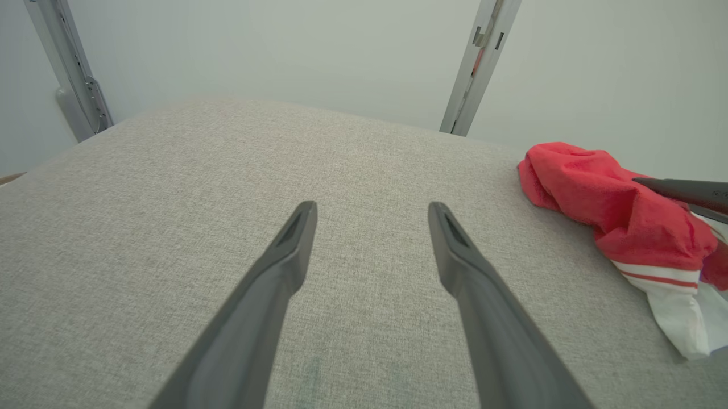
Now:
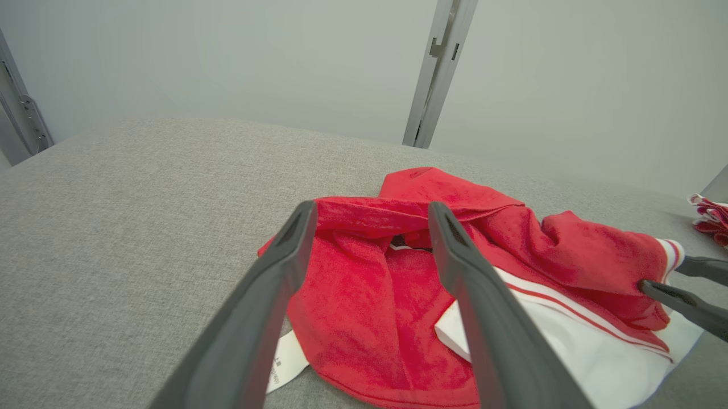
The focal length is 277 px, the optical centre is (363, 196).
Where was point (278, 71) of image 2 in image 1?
[321, 58]
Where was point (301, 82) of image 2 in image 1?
[342, 69]
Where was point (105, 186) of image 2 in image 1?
[181, 154]
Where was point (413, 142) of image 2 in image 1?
[449, 131]
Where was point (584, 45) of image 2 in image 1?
[637, 37]
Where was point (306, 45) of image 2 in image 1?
[350, 33]
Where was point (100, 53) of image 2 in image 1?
[158, 38]
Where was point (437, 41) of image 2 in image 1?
[481, 30]
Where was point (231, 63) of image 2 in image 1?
[277, 50]
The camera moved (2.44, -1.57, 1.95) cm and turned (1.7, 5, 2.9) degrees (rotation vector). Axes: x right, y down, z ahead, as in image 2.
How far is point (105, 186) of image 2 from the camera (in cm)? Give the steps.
Match in image 1: (181, 154)
Lens distortion: too large to triangulate
Estimated depth ≈ 24.8 cm
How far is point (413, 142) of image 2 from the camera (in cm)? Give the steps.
Match in image 1: (449, 131)
Lens distortion: small
Without the rotation = (449, 131) rotated by (-1.7, -5, -2.9) degrees = (420, 137)
Shift in x = 420 - 413 = 7 px, too small to triangulate
Estimated depth ≈ 74.2 cm
